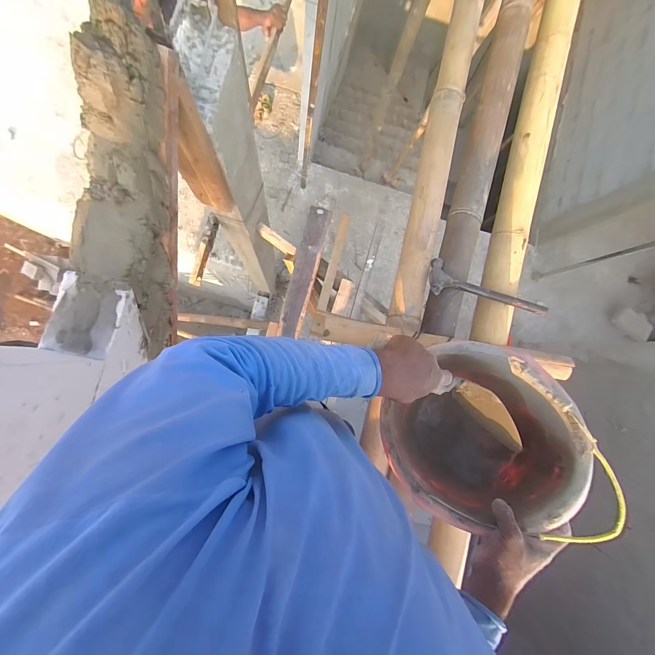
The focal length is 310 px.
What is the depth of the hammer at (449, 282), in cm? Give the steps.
Edges: (431, 261), (546, 313)
Physical size parallel to the image plane: about 29.2 cm
Size in pixels = sqrt((546 - 431)^2 + (313 - 261)^2) = 126 px
Distance from the camera = focal length * physical size / size in pixels = 310 * 29.2 / 126 = 71.8 cm
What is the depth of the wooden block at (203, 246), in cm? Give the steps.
Edges: (214, 216), (194, 285)
Physical size parallel to the image plane: about 26.7 cm
Size in pixels = sqrt((214 - 194)^2 + (285 - 216)^2) = 72 px
Distance from the camera = focal length * physical size / size in pixels = 310 * 26.7 / 72 = 115.0 cm
